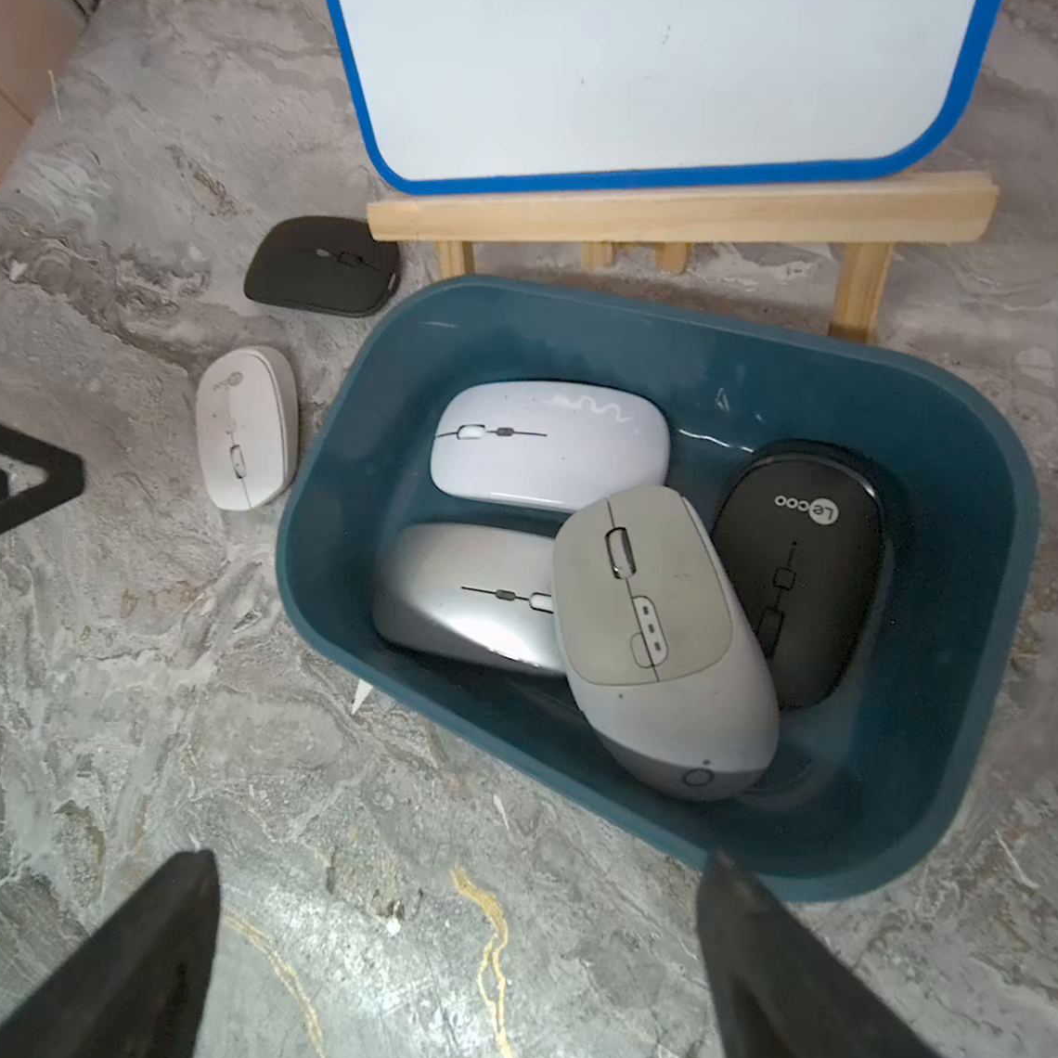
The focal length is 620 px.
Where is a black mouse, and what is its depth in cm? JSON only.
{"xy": [321, 267], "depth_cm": 39.0}
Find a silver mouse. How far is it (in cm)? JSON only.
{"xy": [464, 580], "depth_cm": 27.6}
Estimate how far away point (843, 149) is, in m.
0.202
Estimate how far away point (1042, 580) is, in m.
0.225
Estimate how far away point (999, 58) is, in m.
0.287
